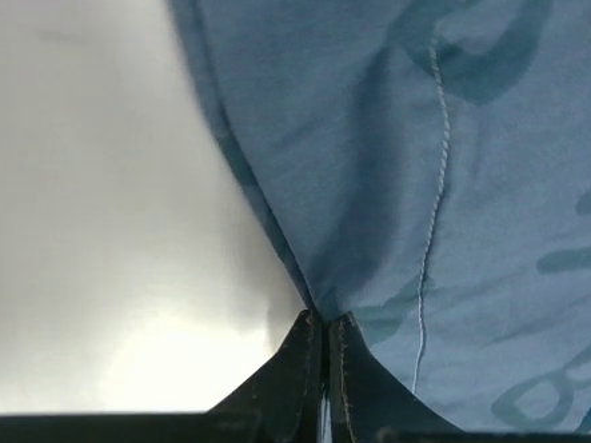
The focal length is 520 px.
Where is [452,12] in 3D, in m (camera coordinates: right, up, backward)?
(0.035, 0.046, -0.117)

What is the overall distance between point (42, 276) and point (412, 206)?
0.304 feet

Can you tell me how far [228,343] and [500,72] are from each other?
10.1 cm

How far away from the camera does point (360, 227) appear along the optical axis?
0.140 m

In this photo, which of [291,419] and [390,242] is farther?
[390,242]

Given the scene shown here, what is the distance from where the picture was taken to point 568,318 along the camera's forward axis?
0.184 metres

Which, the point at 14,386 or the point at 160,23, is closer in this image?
the point at 160,23

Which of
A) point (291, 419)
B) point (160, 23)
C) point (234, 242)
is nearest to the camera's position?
point (291, 419)

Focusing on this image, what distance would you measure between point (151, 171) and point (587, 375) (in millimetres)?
197

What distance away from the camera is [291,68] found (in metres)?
0.115

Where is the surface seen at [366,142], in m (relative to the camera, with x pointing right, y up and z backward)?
(0.018, 0.019, -0.129)

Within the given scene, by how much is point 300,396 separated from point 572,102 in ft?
0.350

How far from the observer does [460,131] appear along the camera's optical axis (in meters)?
0.132

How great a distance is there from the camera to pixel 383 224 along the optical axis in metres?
0.141

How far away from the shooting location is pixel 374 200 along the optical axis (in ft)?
0.450

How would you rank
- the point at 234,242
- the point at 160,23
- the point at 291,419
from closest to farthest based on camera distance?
1. the point at 291,419
2. the point at 160,23
3. the point at 234,242

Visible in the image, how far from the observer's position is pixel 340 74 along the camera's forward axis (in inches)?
4.73

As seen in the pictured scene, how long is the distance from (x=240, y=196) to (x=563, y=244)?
0.106 meters

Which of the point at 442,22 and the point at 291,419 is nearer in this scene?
the point at 291,419

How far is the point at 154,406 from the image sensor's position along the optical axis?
0.505ft

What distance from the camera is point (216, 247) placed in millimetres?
126

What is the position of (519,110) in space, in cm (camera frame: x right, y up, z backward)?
(5.8, 2.9, -13.3)

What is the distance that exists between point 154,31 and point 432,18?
0.198 ft
